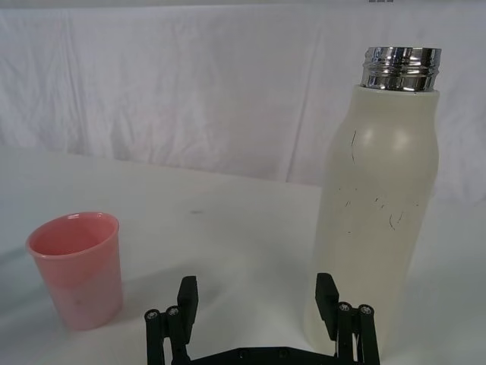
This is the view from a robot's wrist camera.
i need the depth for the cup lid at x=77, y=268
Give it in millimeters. The cup lid at x=77, y=268 sits about 223 mm away.
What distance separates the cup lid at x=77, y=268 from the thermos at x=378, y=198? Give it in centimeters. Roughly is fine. Straight line: 22 cm.
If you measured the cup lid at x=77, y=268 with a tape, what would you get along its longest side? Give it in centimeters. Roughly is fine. My estimate is 10 cm.
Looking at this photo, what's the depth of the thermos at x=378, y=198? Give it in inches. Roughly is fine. That's 7 in.
